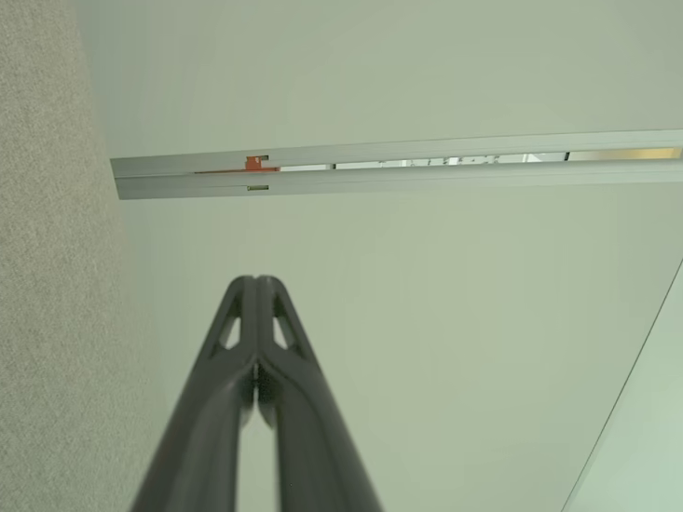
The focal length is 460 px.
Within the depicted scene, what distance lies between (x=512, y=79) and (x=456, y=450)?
32.10 inches

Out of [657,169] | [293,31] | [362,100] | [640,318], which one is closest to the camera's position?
[293,31]

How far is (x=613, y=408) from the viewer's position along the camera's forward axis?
1.074 m

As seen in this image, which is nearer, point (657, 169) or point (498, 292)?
point (657, 169)

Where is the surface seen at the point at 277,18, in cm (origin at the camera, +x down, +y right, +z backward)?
(-32.7, -8.6, -61.6)

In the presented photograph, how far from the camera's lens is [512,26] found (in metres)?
0.654

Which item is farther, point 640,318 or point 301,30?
point 640,318

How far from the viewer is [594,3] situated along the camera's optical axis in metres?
0.646

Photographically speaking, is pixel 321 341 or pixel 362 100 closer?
pixel 362 100

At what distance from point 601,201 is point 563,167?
0.320 feet

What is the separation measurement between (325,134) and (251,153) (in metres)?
0.117

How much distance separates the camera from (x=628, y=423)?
1099mm

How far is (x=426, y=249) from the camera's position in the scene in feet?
2.704

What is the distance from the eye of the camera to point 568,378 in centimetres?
101.9

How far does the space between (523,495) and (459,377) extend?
0.478 m

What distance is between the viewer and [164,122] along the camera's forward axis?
65.9 centimetres

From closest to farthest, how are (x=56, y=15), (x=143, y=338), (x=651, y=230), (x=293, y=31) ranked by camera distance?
1. (x=56, y=15)
2. (x=143, y=338)
3. (x=293, y=31)
4. (x=651, y=230)

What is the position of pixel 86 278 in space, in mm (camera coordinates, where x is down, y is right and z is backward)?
(16, -186, -304)

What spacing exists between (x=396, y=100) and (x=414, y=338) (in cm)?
45.5

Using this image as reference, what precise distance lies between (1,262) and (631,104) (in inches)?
31.43

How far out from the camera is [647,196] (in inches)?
32.17

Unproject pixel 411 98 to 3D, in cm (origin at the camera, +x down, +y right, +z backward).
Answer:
(-22.9, 9.8, -69.0)

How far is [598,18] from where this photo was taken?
657 millimetres
